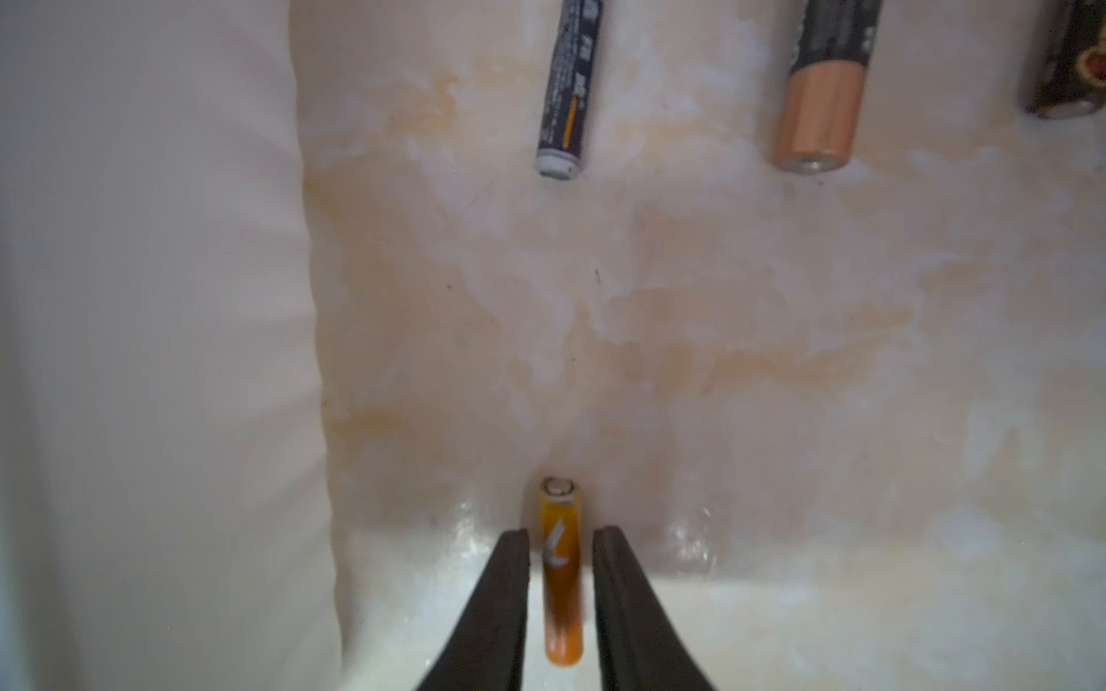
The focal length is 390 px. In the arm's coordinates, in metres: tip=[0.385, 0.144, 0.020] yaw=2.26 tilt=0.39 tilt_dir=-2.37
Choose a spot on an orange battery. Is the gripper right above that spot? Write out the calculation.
Orange battery: at (559, 497)
Spot straight below the gripper: (558, 560)
Error right in the picture ≈ 0.000 m
Error up in the picture ≈ 0.016 m
Picture right, in the arm's axes = (cos(yaw), sin(yaw)) = (cos(2.26), sin(2.26)) = (-0.636, 0.772)
Picture up, in the arm's axes = (-sin(yaw), cos(yaw)) = (-0.772, -0.636)
Move = error right × picture right + error up × picture up = 0.000 × (-0.636, 0.772) + 0.016 × (-0.772, -0.636) = (-0.012, -0.010) m
New position = tip + move = (0.385, 0.144) + (-0.012, -0.010) = (0.373, 0.134) m
Distance to move = √((-0.012)² + (-0.010)²) = 0.016 m
Lined up (within 0.02 m)? 0.016 < 0.02, so yes
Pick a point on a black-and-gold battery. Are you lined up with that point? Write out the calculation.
Black-and-gold battery: at (835, 41)
Spot straight below the gripper: (558, 560)
Error right in the picture ≈ 0.054 m
Error up in the picture ≈ 0.107 m
Picture right, in the arm's axes = (cos(yaw), sin(yaw)) = (cos(2.26), sin(2.26)) = (-0.636, 0.772)
Picture up, in the arm's axes = (-sin(yaw), cos(yaw)) = (-0.772, -0.636)
Move = error right × picture right + error up × picture up = 0.054 × (-0.636, 0.772) + 0.107 × (-0.772, -0.636) = (-0.117, -0.026) m
New position = tip + move = (0.385, 0.144) + (-0.117, -0.026) = (0.268, 0.118) m
Distance to move = √((-0.117)² + (-0.026)²) = 0.120 m
Lined up (within 0.02 m)? 0.120 ≥ 0.02, so no
